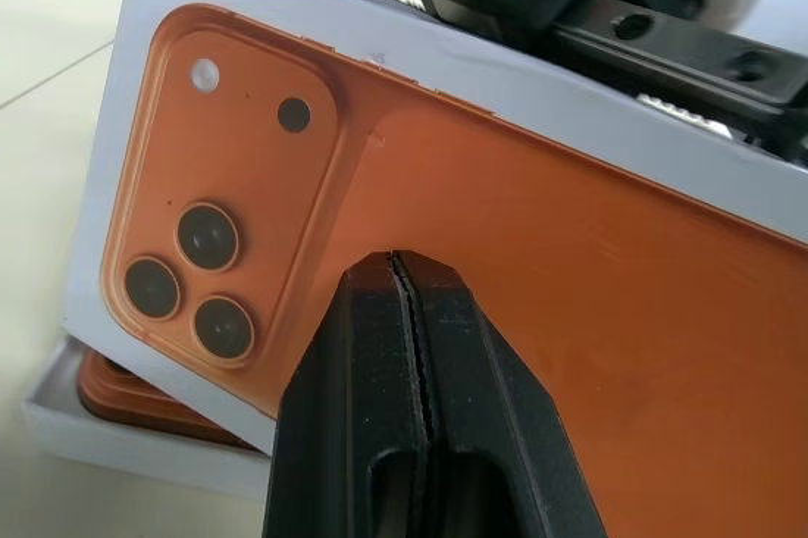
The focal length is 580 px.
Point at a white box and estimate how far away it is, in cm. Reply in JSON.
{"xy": [68, 431], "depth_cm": 14.6}
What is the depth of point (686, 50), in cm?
9.0
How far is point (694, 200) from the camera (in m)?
0.086
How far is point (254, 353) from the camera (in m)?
0.122
